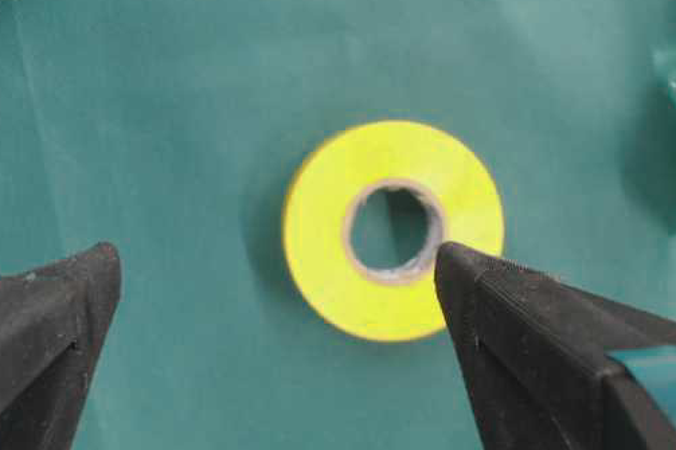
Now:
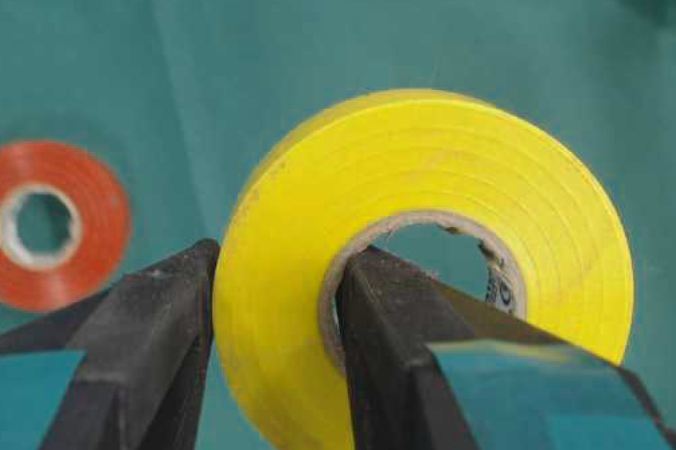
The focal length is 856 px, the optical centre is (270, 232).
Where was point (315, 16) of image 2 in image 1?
[254, 202]
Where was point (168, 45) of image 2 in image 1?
[65, 228]
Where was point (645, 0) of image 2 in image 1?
[658, 204]
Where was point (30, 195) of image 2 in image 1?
out of view
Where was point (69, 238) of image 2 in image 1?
out of view
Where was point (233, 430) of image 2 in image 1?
out of view
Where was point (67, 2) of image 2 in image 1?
out of view
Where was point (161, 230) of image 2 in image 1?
out of view
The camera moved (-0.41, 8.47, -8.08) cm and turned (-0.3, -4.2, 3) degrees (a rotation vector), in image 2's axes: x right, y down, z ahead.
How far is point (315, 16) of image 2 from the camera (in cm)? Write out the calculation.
Same point in image 1: (254, 202)
Lens distortion: small
With the camera's turn undone = (254, 202) rotated by (0.3, 4.2, -3) degrees = (315, 197)
Parallax in y = 197 - 16 = 181 px
Pixels from centre = 197 - 232 = -35 px
Depth = (focal length × move down - pixels from centre × move ahead) / parallax = (856 × 8.47 - (-35) × (-8.08)) / 181 = (7250.32 - 282.8) / 181 = 6967.52 / 181 = 38.5 cm
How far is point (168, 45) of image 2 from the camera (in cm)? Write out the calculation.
Same point in image 1: (65, 228)
Lens distortion: small
With the camera's turn undone = (65, 228) rotated by (0.3, 4.2, -3) degrees = (130, 233)
Parallax in y = 233 - 45 = 188 px
Pixels from centre = 233 - 232 = 1 px
Depth = (focal length × move down - pixels from centre × move ahead) / parallax = (856 × 8.47 - 1 × (-8.08)) / 188 = (7250.32 - (-8.08)) / 188 = 7258.4 / 188 = 38.6 cm
